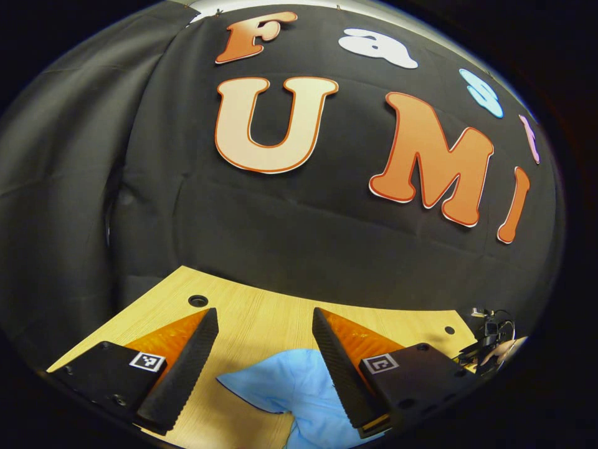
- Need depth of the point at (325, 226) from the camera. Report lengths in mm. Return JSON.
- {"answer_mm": 515}
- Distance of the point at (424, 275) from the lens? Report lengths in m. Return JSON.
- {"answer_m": 0.538}
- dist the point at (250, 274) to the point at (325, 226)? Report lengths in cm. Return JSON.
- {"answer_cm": 28.5}
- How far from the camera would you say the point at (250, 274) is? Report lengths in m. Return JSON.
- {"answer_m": 0.587}
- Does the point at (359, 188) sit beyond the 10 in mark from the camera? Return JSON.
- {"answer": true}
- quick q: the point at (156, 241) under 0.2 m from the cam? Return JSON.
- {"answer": false}
